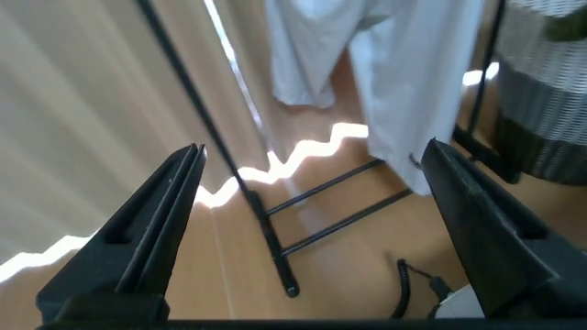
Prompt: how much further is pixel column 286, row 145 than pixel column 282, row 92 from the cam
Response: Around 0.227 m

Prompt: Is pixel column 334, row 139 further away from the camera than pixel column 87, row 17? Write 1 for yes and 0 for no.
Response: 1

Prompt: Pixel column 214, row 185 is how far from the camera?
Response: Around 1.050 m

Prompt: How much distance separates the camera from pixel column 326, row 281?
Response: Around 0.784 m

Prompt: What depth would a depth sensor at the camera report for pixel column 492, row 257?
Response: Around 0.103 m

